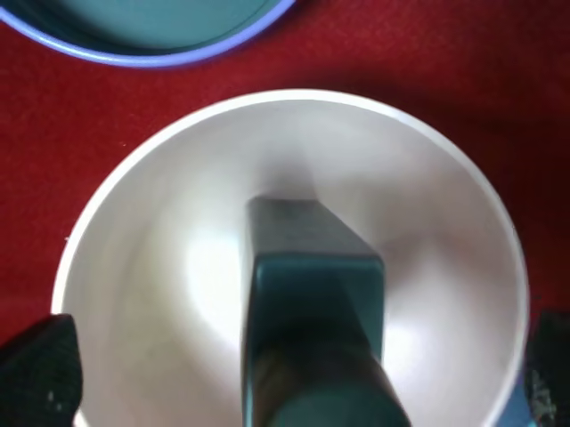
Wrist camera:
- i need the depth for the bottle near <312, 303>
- 5.3 inches.
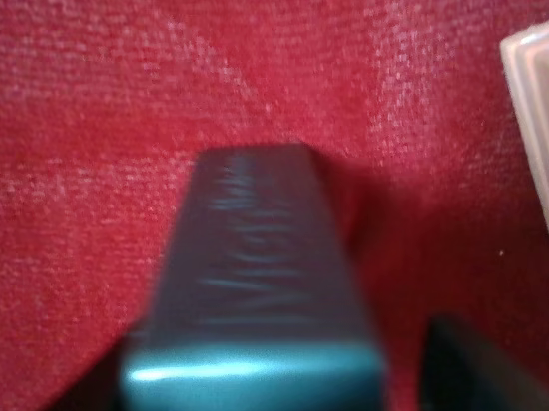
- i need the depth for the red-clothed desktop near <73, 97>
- 6.4 inches.
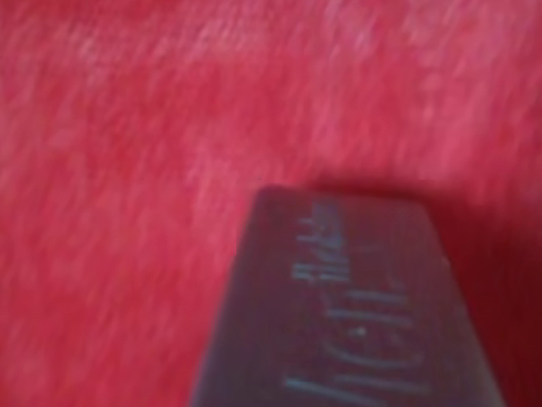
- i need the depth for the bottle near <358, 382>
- 3.8 inches.
